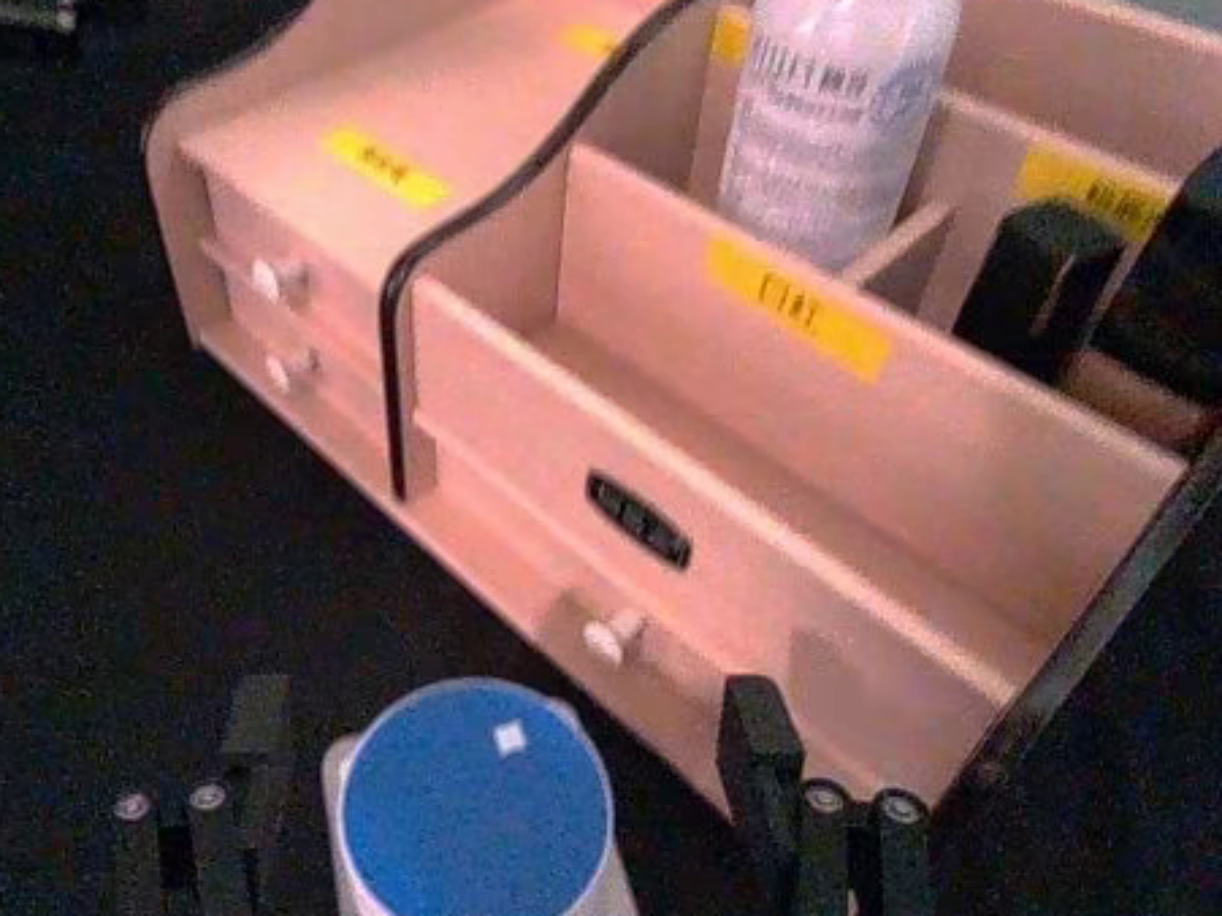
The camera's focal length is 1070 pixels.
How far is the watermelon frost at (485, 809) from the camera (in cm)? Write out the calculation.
Actual size ≈ 5.6 cm
Edge pixels: (325, 818), (612, 803)
Size in the image = √((612 − 325)² + (818 − 803)²) = 287 px
Distance = focal length × actual size ÷ size in the image = 1070 × 5.6 ÷ 287 = 20.9 cm
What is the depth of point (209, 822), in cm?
13.3
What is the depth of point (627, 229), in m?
0.282
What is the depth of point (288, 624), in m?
0.299
